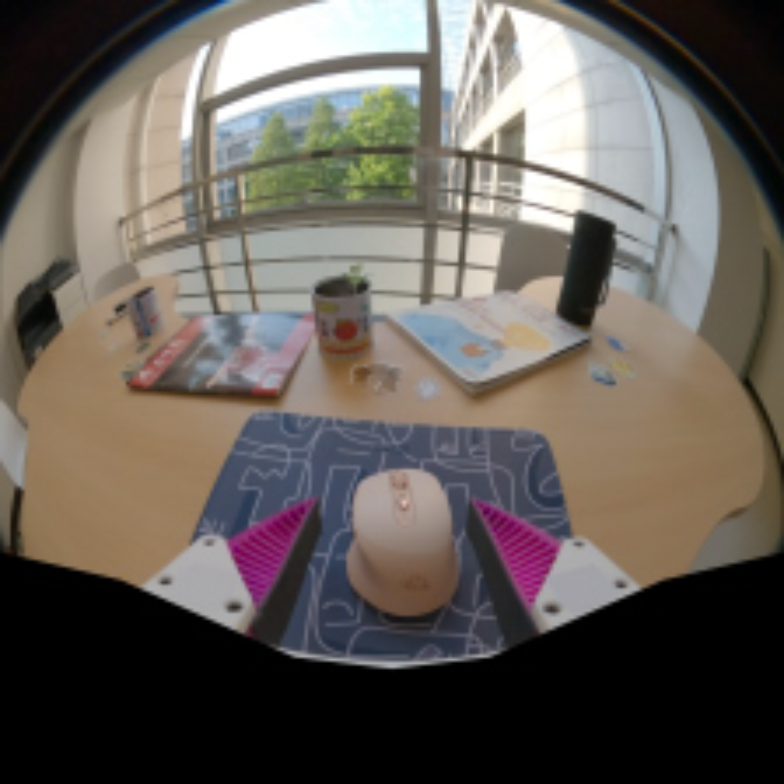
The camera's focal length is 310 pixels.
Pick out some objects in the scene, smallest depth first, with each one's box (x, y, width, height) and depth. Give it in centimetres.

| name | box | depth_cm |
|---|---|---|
| beige computer mouse | [346, 469, 112, 147] | 15.5 |
| dark blue mouse pad | [192, 413, 378, 249] | 25.7 |
| white plant pot | [312, 276, 59, 81] | 34.1 |
| small sticker | [416, 378, 25, 21] | 34.3 |
| green plant | [343, 266, 28, 28] | 34.8 |
| small sticker | [588, 360, 28, 25] | 37.4 |
| red magazine | [126, 312, 189, 84] | 38.8 |
| small sticker | [609, 357, 28, 21] | 39.2 |
| black cylindrical speaker | [556, 210, 60, 116] | 39.3 |
| white chair | [494, 224, 76, 66] | 105.9 |

